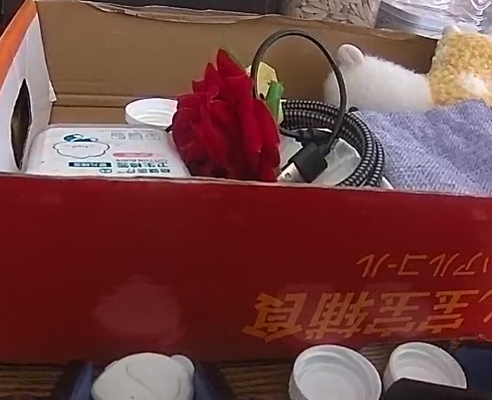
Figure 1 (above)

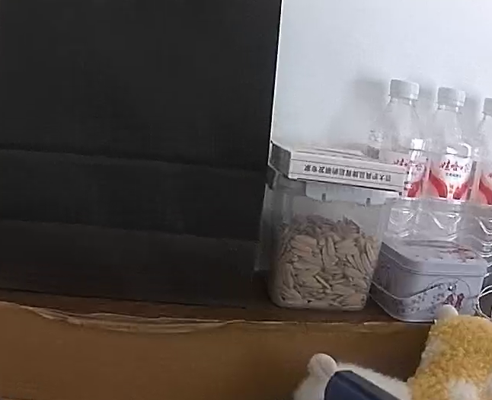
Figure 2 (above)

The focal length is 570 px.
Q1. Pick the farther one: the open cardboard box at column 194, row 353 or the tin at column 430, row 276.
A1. The tin.

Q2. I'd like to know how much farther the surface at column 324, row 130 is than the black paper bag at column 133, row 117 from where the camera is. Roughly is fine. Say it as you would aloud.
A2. Fifteen centimetres.

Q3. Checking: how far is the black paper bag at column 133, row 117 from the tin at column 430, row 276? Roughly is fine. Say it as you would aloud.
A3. Thirty-one centimetres.

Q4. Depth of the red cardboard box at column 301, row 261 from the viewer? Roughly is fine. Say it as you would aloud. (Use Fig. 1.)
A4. Sixteen centimetres.

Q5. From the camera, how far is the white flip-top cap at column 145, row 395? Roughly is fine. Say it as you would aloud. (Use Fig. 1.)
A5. Fifteen centimetres.

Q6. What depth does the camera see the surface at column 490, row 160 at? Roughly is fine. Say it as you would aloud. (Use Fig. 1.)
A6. Twenty-seven centimetres.

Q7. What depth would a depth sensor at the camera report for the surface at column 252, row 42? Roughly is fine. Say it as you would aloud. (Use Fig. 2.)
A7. Forty-seven centimetres.

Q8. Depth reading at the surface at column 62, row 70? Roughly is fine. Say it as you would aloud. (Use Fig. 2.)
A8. Forty-six centimetres.

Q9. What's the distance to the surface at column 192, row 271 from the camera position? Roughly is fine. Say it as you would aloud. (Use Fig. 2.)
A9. Fifty centimetres.

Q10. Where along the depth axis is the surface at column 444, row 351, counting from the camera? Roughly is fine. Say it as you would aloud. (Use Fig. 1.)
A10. Nineteen centimetres.

